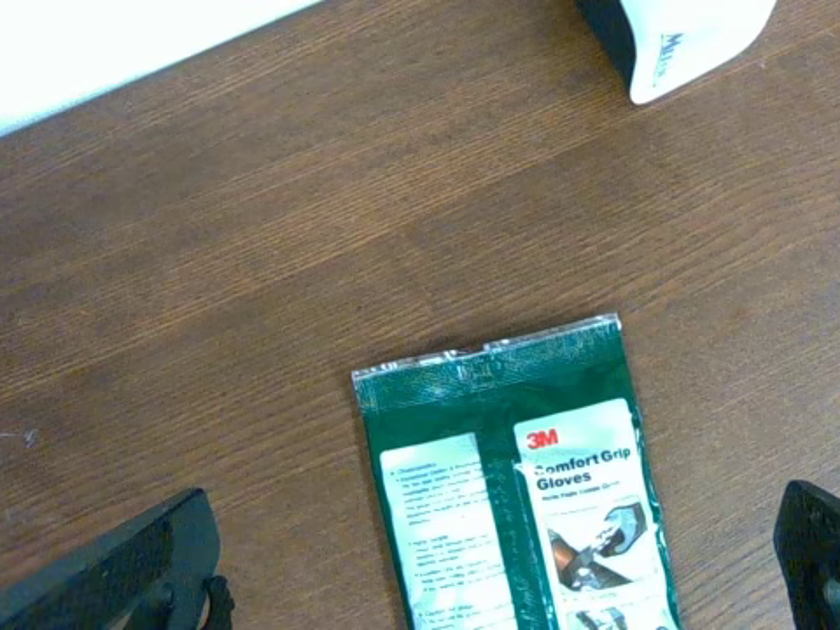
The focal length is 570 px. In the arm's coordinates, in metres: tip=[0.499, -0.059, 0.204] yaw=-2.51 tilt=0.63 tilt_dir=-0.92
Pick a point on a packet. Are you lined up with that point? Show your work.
Packet: pixel (504, 422)
Going straight down, the gripper lands at: (505, 449)
Error right in the image ~ 0.000 m
Error up in the image ~ 0.014 m
Image right, in the arm's axes = (cos(yaw), sin(yaw)) = (cos(-2.51), sin(-2.51)) = (-0.807, -0.590)
Image up, in the arm's axes = (-sin(yaw), cos(yaw)) = (0.590, -0.807)
Move = error right * image right + error up * image up = 0.000 * (-0.807, -0.590) + 0.014 * (0.590, -0.807) = (0.008, -0.011) m
New position = tip + move = (0.499, -0.059) + (0.008, -0.011) = (0.507, -0.070) m
Length of the move = sqrt(0.008**2 + (-0.011)**2) = 0.014 m
Lined up (within 0.02 m)? 0.014 < 0.02, so yes
